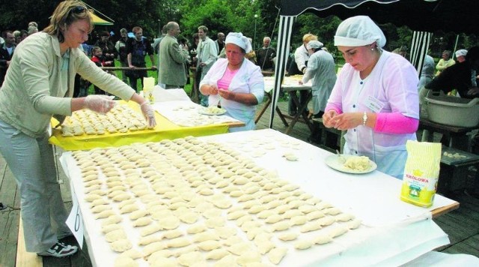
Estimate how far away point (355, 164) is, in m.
1.768
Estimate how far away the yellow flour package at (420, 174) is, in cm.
128.3
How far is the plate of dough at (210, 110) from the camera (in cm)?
295.3
